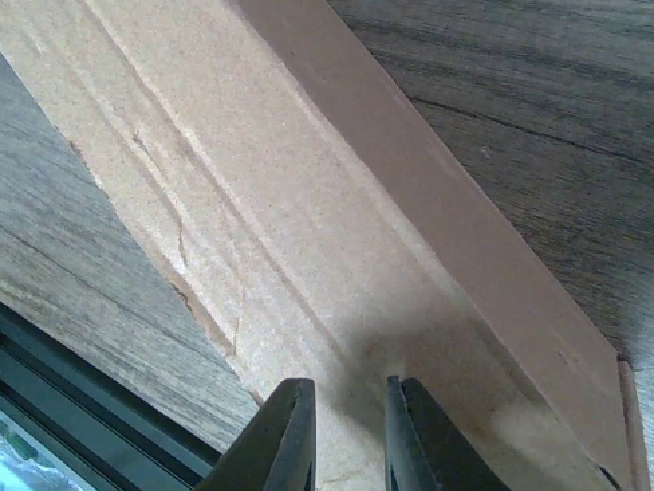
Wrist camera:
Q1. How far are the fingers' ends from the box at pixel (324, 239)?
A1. 3.1cm

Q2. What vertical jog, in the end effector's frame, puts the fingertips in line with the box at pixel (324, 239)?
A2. 2.6cm up

